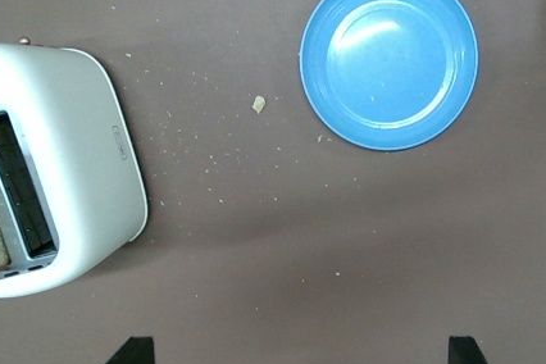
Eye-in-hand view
If something struck the white toaster on its right as seen in the photo, would the white toaster move toward the middle or the edge of the frame?
=> The edge.
Does moving the white toaster to the image centre require decreasing its x-coordinate?
=> No.
